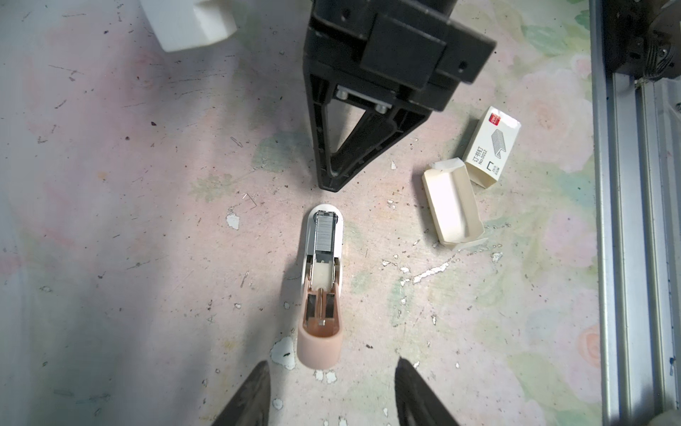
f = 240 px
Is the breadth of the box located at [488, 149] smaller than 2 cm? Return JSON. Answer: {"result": false}
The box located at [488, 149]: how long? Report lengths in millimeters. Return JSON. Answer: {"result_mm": 59}
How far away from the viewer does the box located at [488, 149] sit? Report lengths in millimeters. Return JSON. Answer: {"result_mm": 191}
